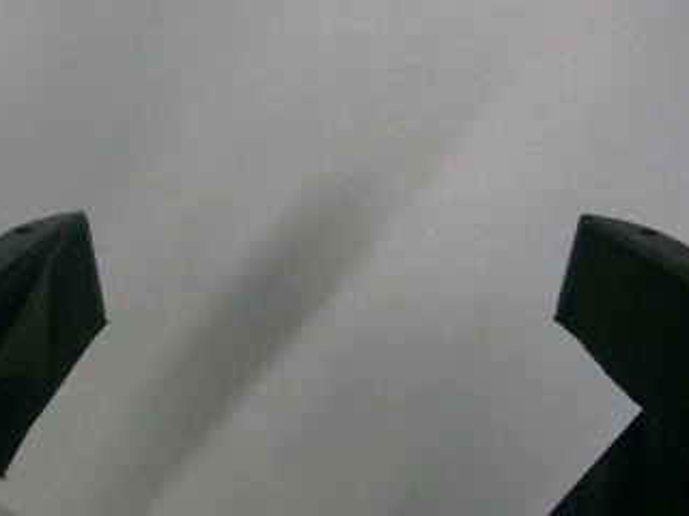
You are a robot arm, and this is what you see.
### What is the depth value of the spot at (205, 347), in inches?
Around 6.3 inches.

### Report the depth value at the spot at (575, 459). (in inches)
Around 7.6 inches.

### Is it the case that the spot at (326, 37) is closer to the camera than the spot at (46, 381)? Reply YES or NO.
NO.

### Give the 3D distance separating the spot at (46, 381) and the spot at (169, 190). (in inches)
Around 3.6 inches.

